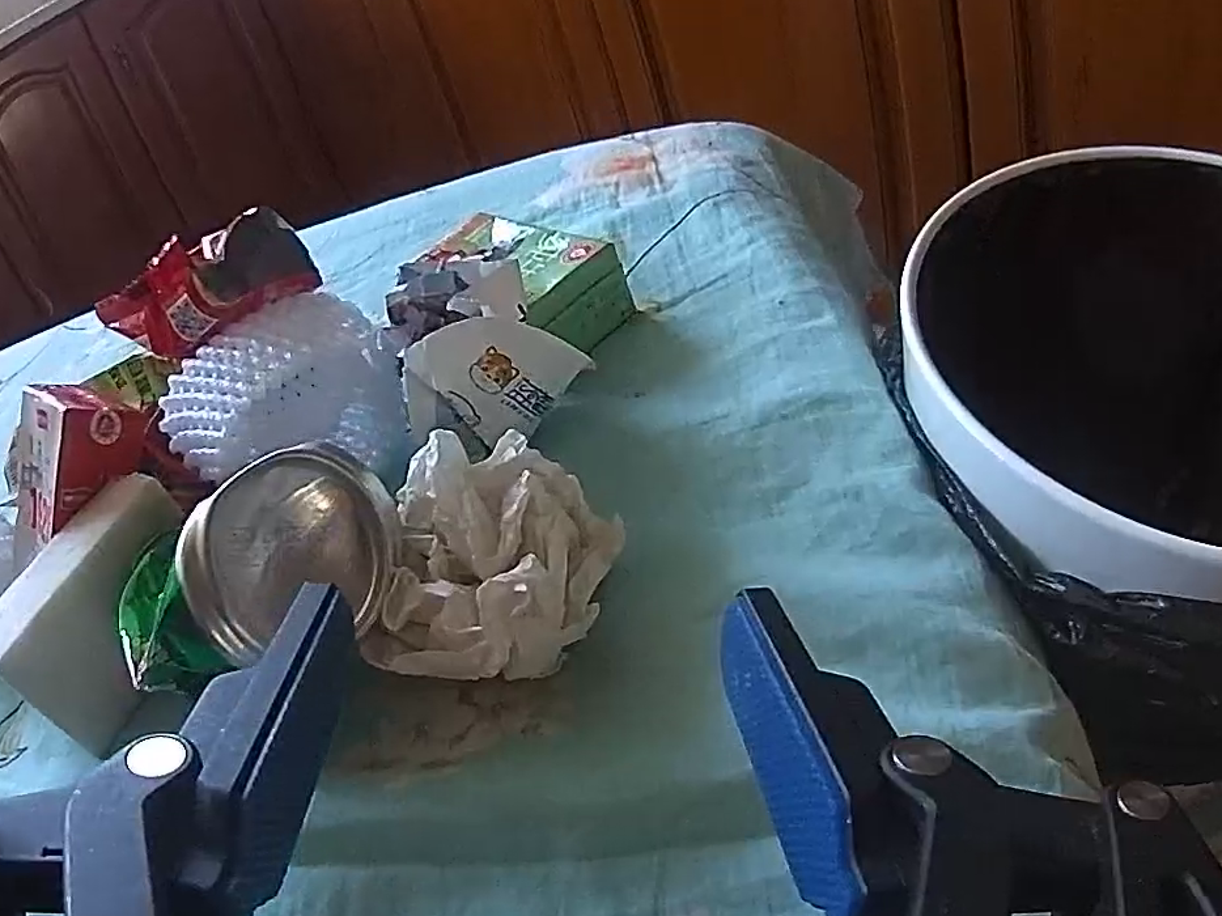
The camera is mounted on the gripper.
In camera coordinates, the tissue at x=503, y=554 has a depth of 17.6 cm.
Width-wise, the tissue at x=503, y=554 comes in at 4.6 cm.
